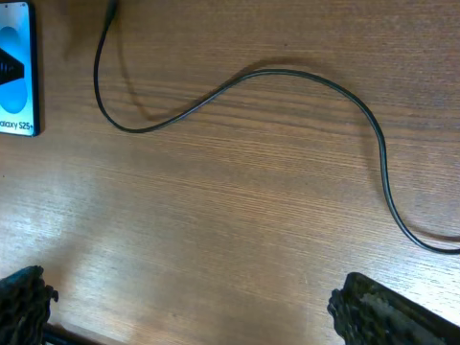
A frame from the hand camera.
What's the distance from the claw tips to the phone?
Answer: Around 16.6in, I'd say.
